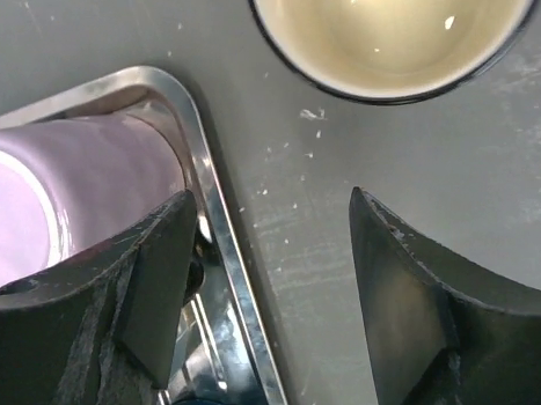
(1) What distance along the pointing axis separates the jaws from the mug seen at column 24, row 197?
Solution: 0.020m
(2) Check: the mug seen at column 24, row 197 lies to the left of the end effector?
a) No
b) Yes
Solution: b)
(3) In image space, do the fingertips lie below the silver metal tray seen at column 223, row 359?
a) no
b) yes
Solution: a)
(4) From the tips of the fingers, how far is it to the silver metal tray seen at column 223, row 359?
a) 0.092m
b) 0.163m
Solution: b)
